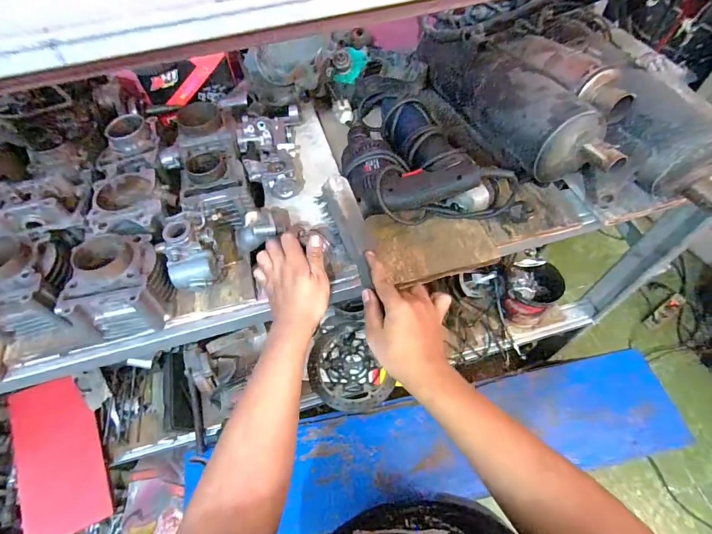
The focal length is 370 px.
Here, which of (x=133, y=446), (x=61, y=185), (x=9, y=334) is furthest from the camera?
(x=133, y=446)

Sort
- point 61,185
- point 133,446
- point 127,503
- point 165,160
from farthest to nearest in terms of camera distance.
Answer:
point 127,503, point 133,446, point 165,160, point 61,185

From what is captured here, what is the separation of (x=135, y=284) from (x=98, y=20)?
1.083ft

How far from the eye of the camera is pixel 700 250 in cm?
165.3

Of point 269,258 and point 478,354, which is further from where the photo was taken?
point 478,354

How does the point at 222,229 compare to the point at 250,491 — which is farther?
the point at 222,229

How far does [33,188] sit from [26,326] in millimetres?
200

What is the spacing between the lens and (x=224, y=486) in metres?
0.347

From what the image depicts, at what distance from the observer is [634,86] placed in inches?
21.54

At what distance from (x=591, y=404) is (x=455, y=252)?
0.769 metres

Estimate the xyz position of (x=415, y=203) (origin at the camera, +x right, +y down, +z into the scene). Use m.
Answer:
(0.084, -0.090, 0.523)

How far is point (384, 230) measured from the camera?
1.874 ft

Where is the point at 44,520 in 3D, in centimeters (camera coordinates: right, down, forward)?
(-71.2, 57.9, 84.5)

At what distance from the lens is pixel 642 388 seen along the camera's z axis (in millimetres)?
971

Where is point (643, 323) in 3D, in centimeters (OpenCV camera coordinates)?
(117.1, 22.9, 150.5)

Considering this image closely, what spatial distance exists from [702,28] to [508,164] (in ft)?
5.081

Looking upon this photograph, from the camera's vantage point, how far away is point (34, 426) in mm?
852

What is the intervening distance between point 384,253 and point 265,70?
0.412 metres

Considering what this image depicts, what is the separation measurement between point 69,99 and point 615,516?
85.4cm

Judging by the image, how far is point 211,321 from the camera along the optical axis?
0.530m

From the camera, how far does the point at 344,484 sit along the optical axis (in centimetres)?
90.3

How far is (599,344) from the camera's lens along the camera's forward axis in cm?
142.9

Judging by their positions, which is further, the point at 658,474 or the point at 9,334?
the point at 658,474
